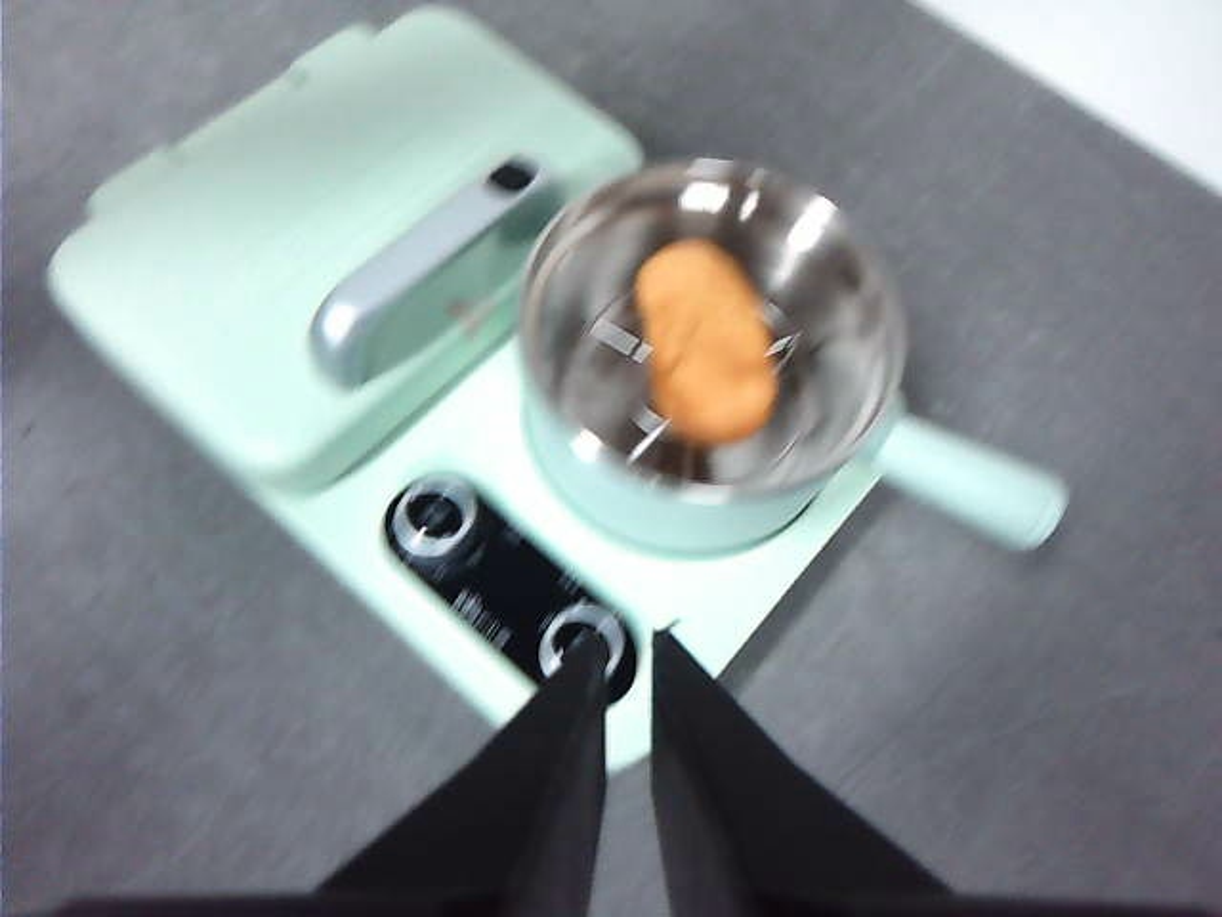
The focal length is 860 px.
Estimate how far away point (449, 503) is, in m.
0.375
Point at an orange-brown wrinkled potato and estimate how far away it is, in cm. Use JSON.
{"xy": [705, 362], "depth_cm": 34.1}
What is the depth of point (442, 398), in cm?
41.4
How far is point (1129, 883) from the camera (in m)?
0.407
